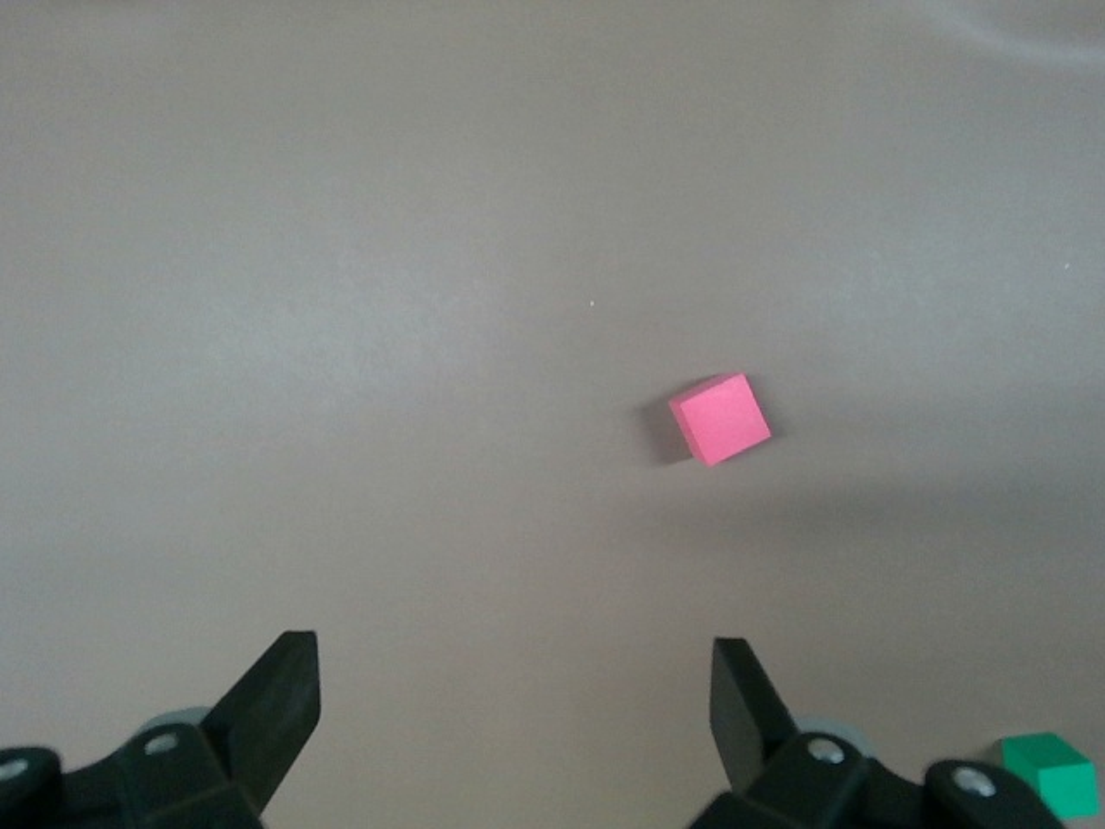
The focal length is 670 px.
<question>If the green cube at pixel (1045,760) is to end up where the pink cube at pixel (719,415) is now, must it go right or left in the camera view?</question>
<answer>left</answer>
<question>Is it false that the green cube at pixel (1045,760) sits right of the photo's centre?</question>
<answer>no</answer>
